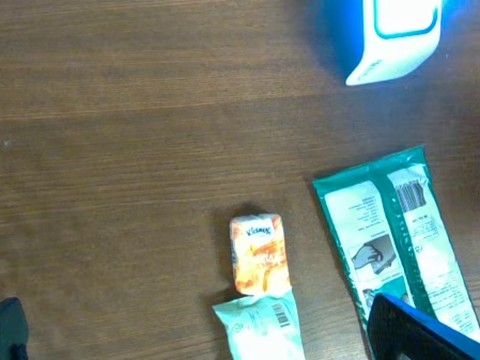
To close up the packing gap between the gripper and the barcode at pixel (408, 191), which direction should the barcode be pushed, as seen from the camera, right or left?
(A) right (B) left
(B)
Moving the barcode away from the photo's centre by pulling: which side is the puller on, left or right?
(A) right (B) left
(A)
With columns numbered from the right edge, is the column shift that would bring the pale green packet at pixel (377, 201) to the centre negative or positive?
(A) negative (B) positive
(B)
